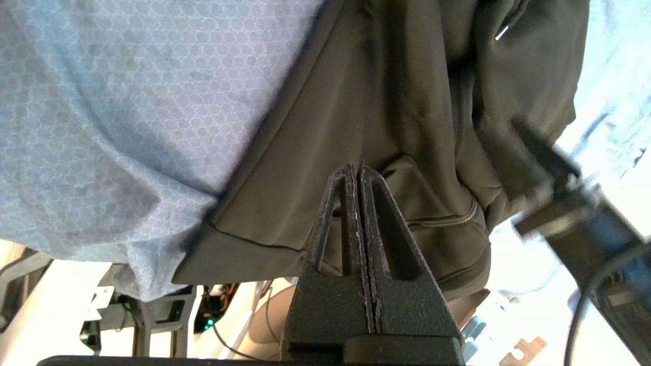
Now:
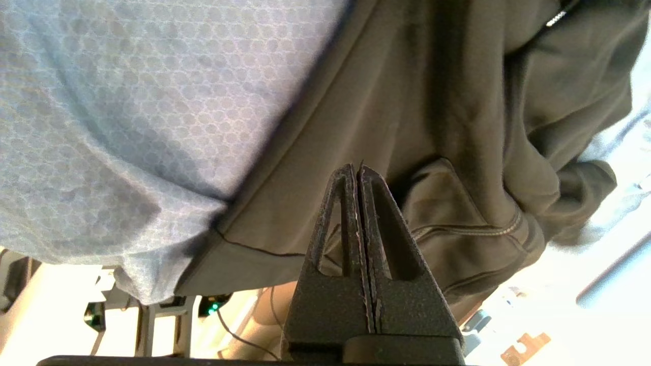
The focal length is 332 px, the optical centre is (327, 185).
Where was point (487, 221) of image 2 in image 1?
[451, 211]
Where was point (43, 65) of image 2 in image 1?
[65, 81]
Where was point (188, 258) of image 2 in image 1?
[183, 252]
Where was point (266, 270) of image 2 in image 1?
[254, 261]
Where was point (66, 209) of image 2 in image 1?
[79, 202]
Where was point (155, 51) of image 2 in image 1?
[154, 67]
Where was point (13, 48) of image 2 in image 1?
[40, 68]
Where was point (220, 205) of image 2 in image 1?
[212, 199]
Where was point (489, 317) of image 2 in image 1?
[484, 323]
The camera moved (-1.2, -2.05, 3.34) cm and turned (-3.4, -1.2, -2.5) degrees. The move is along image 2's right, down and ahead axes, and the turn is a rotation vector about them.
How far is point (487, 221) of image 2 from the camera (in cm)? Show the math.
In image 1: (451, 211)
Lens distortion: small
Without the rotation = (451, 211) rotated by (3.4, 1.2, 2.5) degrees = (458, 197)
Parallax in x = 458 - 487 = -29 px
Pixels from centre = 458 - 327 = 131 px
Depth = (focal length × move right - pixels from centre × move ahead) / parallax = (332 × (-1.2) - 131 × 3.34) / (-29) = (-398.4 - 437.54) / (-29) = -835.94 / (-29) = 28.8 cm
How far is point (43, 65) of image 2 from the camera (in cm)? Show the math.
In image 1: (65, 81)
Lens distortion: small
Without the rotation = (65, 81) rotated by (3.4, 1.2, 2.5) degrees = (76, 49)
Parallax in x = 76 - 43 = 33 px
Pixels from centre = 76 - 327 = -251 px
Depth = (focal length × move right - pixels from centre × move ahead) / parallax = (332 × (-1.2) - (-251) × 3.34) / 33 = (-398.4 - (-838.34)) / 33 = 439.94 / 33 = 13.3 cm
